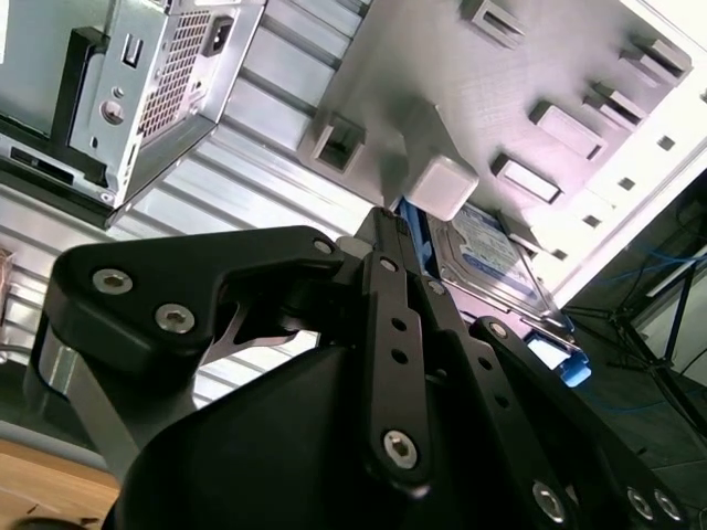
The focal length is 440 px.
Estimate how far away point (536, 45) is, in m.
0.303
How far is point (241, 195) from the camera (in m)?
0.379
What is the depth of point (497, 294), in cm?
24.9
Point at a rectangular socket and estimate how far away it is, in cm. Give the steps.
Position in the image: (548, 116)
Edge pixels: (535, 108), (600, 153)
Size in pixels = sqrt((600 - 535)^2 + (153 - 108)^2) = 79 px
True size ≈ 6.1 cm
Distance = focal length * true size / size in pixels = 440 * 6.1 / 79 = 34.0 cm
